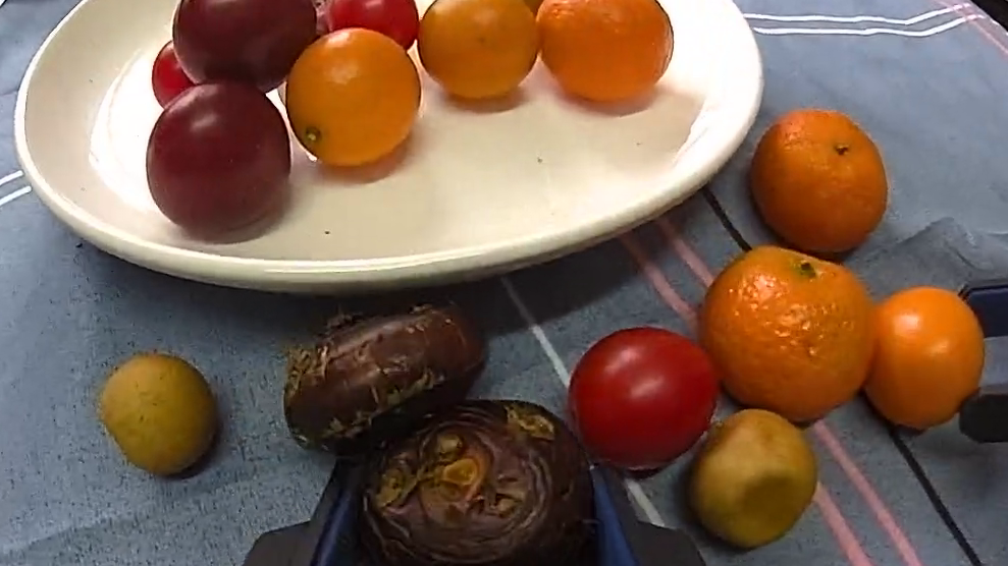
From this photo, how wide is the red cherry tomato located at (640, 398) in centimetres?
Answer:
3.0
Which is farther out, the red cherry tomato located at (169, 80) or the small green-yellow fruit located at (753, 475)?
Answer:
red cherry tomato
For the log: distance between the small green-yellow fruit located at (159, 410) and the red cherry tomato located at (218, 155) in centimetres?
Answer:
6.1
